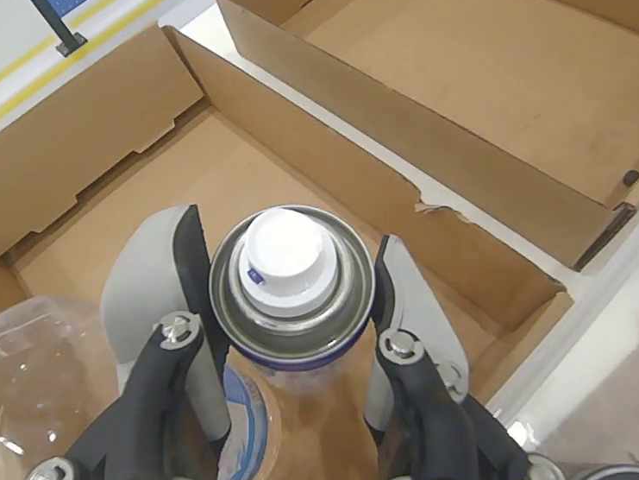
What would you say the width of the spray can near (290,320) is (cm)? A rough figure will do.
4
